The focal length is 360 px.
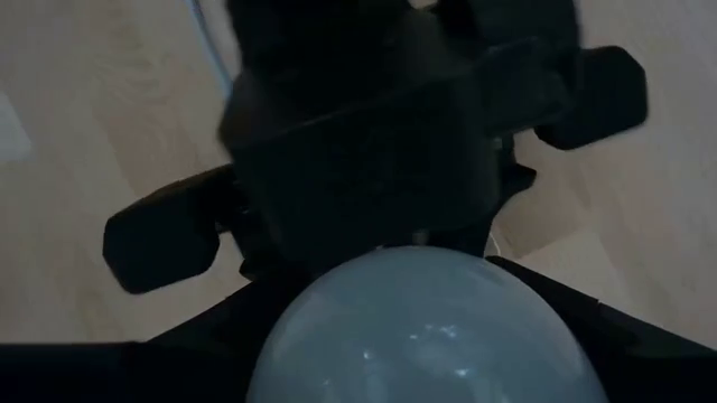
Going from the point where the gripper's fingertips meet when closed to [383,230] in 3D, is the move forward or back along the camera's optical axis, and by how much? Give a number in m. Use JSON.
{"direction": "back", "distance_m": 0.035}

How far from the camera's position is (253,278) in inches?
5.35

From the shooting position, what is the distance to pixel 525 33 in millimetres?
67

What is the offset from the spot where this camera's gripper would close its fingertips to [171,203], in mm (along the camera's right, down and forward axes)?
(-74, -18, 13)

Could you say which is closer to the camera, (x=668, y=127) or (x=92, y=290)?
(x=668, y=127)

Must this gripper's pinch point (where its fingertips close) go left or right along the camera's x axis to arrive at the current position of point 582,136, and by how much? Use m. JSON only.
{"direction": "right", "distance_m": 0.062}

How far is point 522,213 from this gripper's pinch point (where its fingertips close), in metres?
0.11

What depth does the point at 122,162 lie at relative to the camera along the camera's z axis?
212 millimetres

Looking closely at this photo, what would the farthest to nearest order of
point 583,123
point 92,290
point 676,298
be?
point 92,290, point 676,298, point 583,123

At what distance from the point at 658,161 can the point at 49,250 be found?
34.5 cm

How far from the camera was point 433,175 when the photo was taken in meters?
0.07

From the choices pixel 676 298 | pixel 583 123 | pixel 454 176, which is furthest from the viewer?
pixel 676 298

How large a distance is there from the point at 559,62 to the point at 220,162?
0.18 metres

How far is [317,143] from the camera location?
6.5 centimetres

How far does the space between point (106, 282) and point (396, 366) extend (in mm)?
221

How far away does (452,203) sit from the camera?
0.235 ft

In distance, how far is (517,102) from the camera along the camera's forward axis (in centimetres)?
6.9

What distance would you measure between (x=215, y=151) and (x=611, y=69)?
0.19 meters

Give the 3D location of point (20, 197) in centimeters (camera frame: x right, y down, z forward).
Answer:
(-20.6, -0.3, 21.8)

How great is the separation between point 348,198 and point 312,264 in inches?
0.70

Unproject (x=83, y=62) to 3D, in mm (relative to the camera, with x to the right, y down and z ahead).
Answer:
(-165, -84, 215)

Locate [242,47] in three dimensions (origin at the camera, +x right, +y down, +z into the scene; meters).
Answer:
(-0.035, -0.046, 0.108)

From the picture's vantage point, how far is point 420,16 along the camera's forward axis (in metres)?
0.09

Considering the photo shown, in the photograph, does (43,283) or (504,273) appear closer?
(504,273)

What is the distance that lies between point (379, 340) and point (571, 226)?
169 millimetres

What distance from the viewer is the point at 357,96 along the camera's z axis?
0.07m
